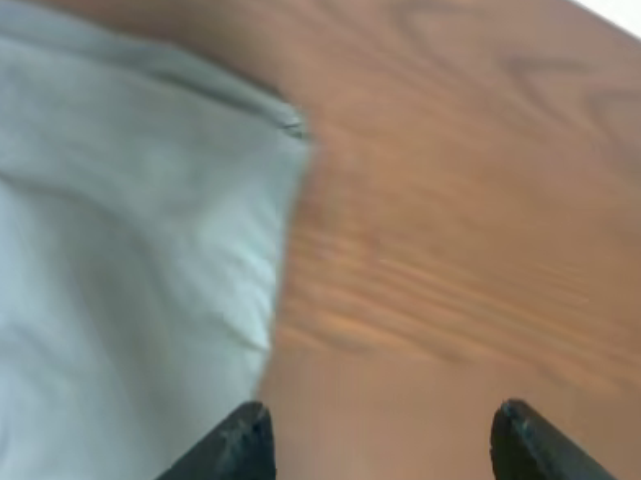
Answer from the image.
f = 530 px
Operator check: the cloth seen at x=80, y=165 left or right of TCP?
left
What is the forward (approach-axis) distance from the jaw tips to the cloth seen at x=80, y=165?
about 18 centimeters
